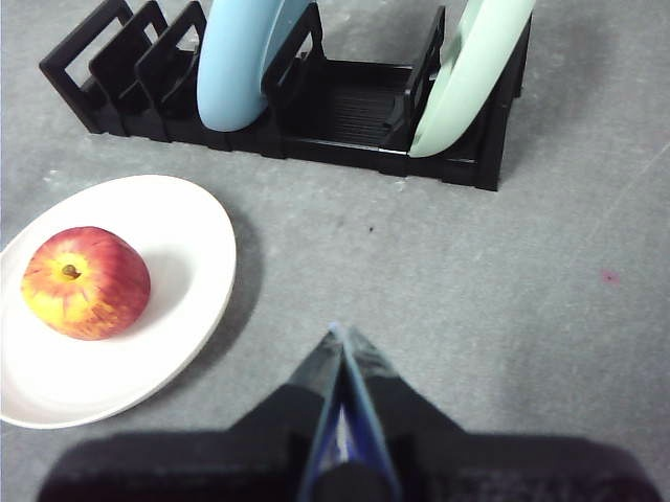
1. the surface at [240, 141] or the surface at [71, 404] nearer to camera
the surface at [71, 404]
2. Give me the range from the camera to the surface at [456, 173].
35.5 cm
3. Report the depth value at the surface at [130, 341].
32.9 cm
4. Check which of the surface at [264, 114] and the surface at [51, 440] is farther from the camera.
the surface at [264, 114]
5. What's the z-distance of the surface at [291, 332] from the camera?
31.8 cm
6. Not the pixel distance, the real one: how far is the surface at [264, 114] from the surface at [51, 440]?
28.3 cm
